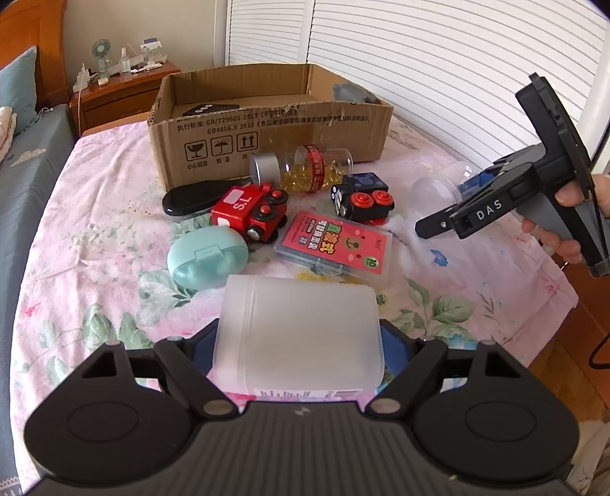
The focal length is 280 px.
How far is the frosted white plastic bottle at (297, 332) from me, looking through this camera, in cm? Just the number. 12.9
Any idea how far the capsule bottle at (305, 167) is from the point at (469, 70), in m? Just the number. 0.436
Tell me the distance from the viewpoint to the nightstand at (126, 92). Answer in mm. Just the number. 797
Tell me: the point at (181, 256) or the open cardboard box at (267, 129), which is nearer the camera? point at (181, 256)
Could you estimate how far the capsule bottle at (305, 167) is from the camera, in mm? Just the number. 244
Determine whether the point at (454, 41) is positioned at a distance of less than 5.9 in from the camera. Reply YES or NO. NO
